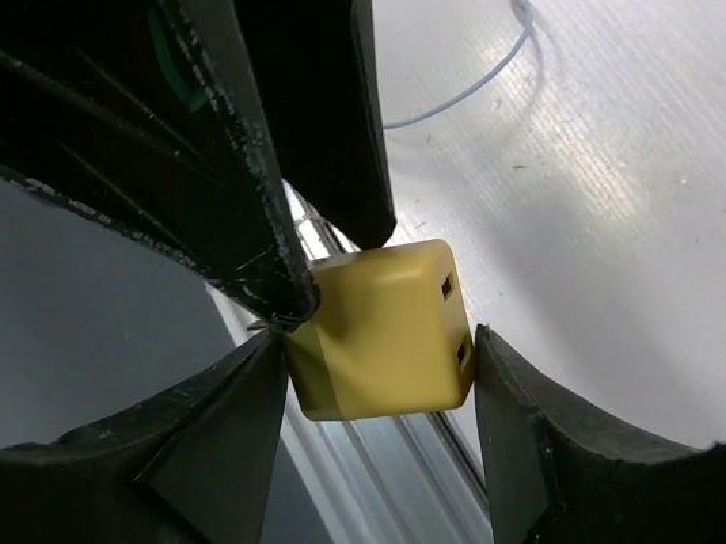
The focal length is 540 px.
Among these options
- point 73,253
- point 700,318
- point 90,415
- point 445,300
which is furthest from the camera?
point 73,253

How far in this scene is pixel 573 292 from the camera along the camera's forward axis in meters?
0.28

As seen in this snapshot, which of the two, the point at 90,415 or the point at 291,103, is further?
the point at 90,415

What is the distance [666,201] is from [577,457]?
0.25 m

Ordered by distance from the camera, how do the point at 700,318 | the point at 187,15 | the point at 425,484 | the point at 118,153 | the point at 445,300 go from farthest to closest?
the point at 425,484
the point at 700,318
the point at 445,300
the point at 118,153
the point at 187,15

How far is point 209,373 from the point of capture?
10.9 centimetres

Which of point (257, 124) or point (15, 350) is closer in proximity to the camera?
point (257, 124)

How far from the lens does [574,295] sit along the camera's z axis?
0.28 meters

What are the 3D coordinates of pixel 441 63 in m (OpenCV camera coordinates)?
(0.049, -0.130, 0.328)

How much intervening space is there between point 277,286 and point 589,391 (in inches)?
8.58

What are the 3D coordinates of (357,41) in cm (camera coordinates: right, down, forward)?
(-0.1, -5.4, 12.5)

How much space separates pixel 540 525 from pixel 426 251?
6.9 cm

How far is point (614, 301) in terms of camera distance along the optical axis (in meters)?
0.27

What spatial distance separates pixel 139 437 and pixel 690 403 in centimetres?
26.5

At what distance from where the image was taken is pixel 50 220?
0.45 m

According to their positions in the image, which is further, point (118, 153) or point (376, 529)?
point (376, 529)

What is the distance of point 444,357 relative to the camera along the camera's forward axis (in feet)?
0.41

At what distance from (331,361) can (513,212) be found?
197 mm

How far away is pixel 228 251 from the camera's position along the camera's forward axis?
0.365 ft

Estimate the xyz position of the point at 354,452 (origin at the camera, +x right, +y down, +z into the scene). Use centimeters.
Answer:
(-0.5, 10.8, 32.0)

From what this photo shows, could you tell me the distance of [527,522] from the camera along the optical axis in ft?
0.27

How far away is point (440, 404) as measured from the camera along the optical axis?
0.13m

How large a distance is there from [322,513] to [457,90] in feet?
0.88
